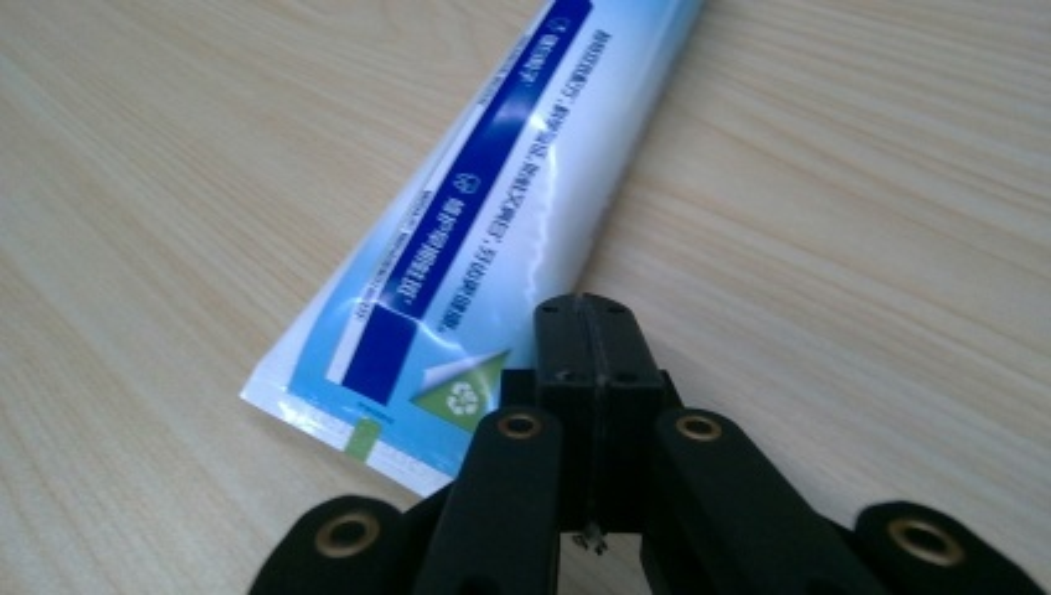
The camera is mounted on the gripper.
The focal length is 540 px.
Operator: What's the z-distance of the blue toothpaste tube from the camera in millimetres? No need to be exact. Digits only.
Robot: 105
